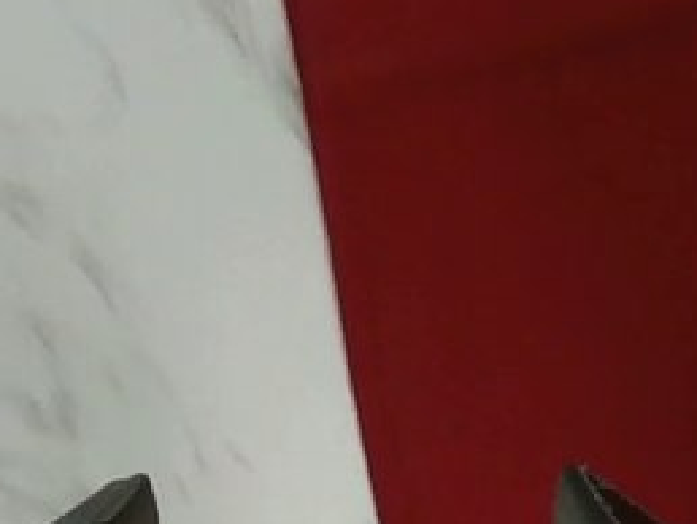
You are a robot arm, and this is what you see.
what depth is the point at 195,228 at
0.327 meters
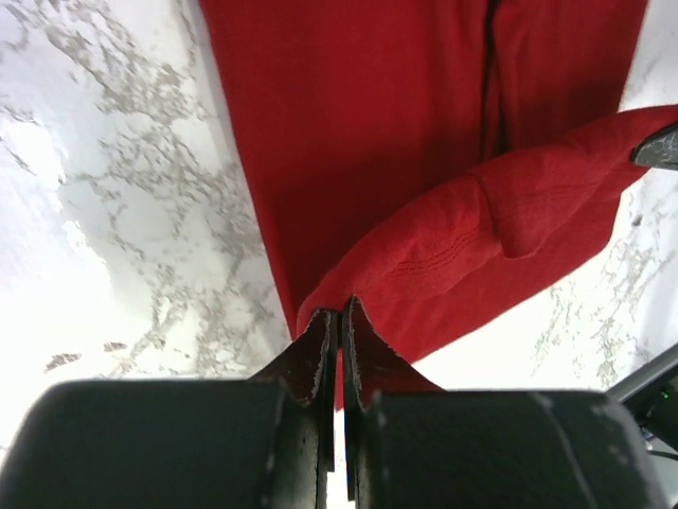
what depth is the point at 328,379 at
0.080 meters
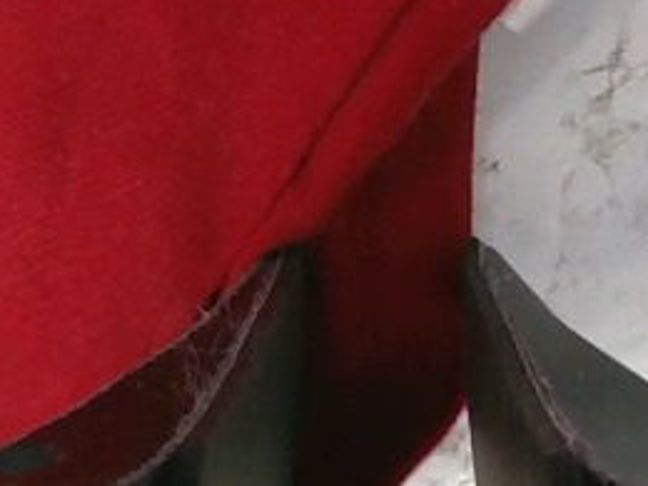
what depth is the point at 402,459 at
0.165 meters
